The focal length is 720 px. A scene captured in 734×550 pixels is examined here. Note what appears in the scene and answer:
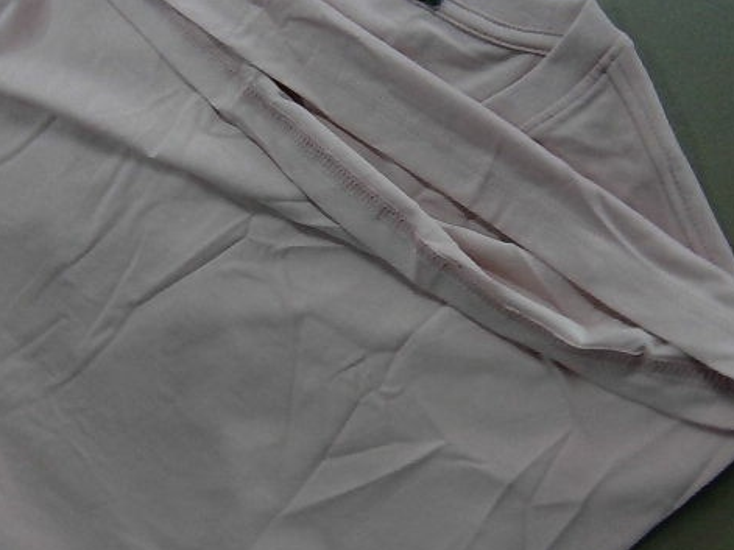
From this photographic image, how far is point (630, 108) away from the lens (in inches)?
10.64

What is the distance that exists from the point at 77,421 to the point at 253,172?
0.146 meters

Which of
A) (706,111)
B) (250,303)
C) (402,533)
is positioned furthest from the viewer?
(250,303)

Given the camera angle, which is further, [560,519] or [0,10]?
[0,10]

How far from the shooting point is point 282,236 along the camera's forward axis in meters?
0.309

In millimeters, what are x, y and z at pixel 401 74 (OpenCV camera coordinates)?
(14, -83, 296)

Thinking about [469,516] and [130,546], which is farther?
[130,546]

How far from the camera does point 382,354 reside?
0.294 m

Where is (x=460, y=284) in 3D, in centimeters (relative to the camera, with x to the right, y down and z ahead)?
(3.7, 0.4, 28.6)

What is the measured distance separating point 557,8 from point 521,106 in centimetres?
4.0

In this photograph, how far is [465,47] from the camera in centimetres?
29.0

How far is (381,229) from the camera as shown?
0.295 metres

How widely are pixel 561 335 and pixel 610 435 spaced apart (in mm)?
40

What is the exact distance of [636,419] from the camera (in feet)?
0.874

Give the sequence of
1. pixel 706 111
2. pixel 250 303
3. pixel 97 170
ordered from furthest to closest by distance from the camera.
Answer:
1. pixel 97 170
2. pixel 250 303
3. pixel 706 111

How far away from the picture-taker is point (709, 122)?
10.32 inches

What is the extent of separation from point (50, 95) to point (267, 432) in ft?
0.643

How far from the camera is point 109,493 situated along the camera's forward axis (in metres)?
0.331

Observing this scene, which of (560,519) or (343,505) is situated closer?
(560,519)

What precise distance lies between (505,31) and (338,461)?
18.6 cm

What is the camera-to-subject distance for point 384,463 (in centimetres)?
29.3

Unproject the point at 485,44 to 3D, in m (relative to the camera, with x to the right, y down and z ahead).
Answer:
(0.047, -0.092, 0.288)

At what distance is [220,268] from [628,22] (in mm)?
193
